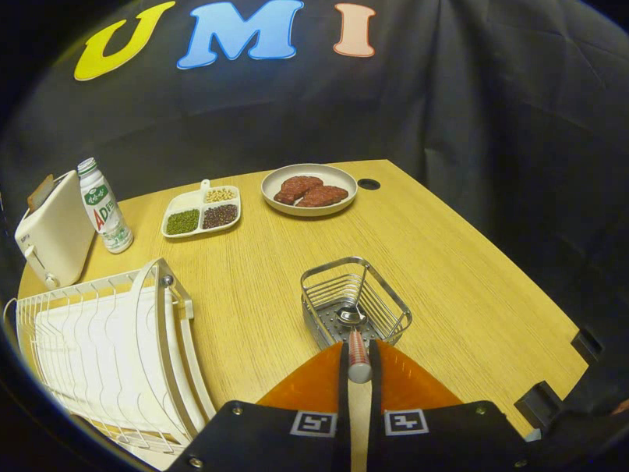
Out of the spoon at (351, 315) and the spot at (387, 70), the one further from the camera is the spot at (387, 70).
The distance from the spoon at (351, 315) to the pale plate at (175, 345) is 8.3 inches.
The range offset of the spot at (344, 131) beyond the pale plate at (175, 345) is 22.3 inches.
In the comparison between the spot at (426, 175) and the spot at (365, 104), the closer to the camera is the spot at (365, 104).
A string stretched from the spot at (460, 83) to the spot at (365, 104) would measure 13.9 inches.
From where the picture was taken, the spot at (504, 97) is about 20.3 inches away.
The spot at (174, 225) sits 16.8 inches from the camera.
